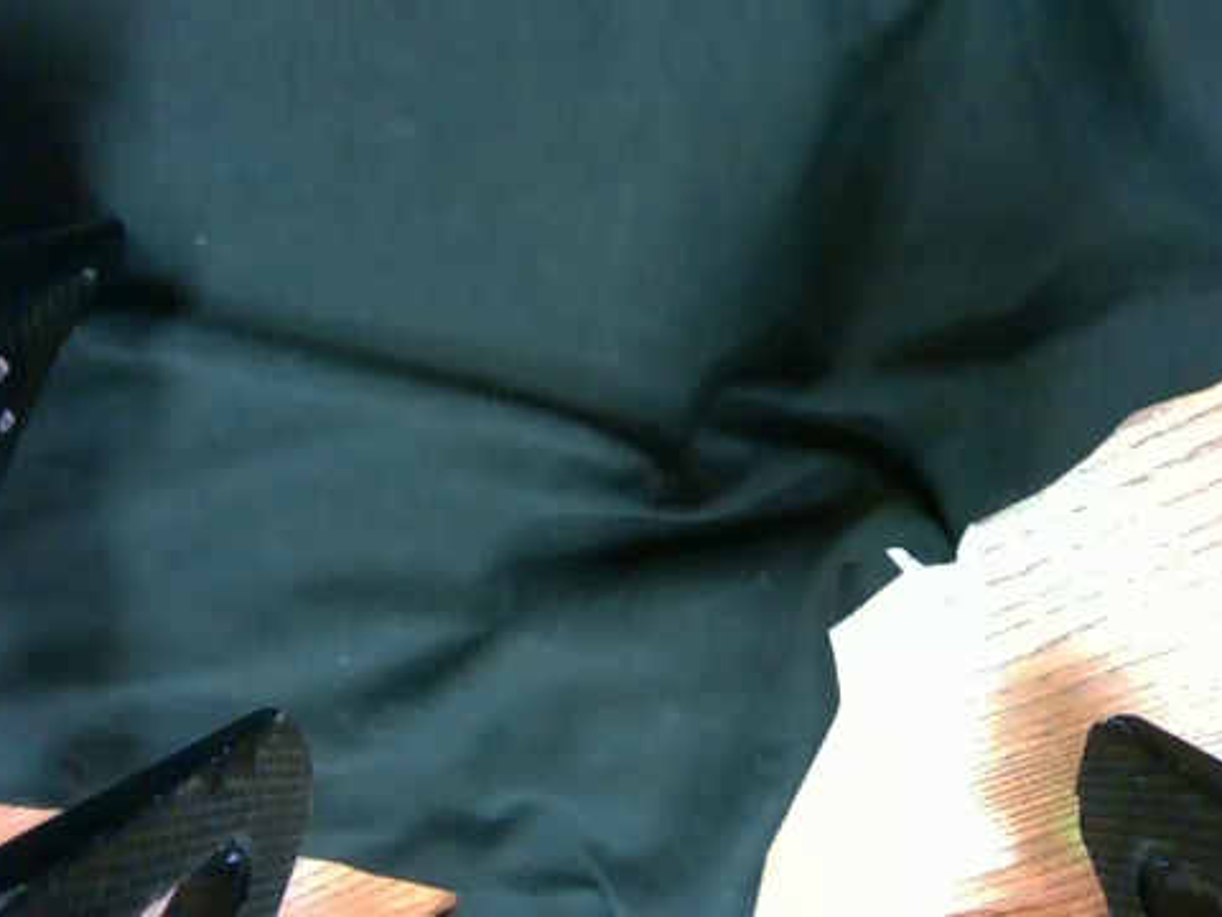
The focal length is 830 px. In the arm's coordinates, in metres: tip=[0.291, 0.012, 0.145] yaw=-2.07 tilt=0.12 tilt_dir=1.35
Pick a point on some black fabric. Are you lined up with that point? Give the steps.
Black fabric: at (681, 291)
Spot straight below the gripper: (756, 338)
Error right in the picture ≈ -0.021 m
Error up in the picture ≈ 0.012 m
Picture right, in the arm's axes = (cos(yaw), sin(yaw)) = (cos(-2.07), sin(-2.07)) = (-0.479, -0.878)
Picture up, in the arm's axes = (-sin(yaw), cos(yaw)) = (0.878, -0.479)
Move = error right × picture right + error up × picture up = -0.021 × (-0.479, -0.878) + 0.012 × (0.878, -0.479) = (0.021, 0.013) m
Goal = tip + move = (0.291, 0.012) + (0.021, 0.013) = (0.312, 0.025) m
Length of the move = √(0.021² + 0.013²) = 0.025 m
Lined up (within 0.02 m)? 0.025 ≥ 0.02, so no
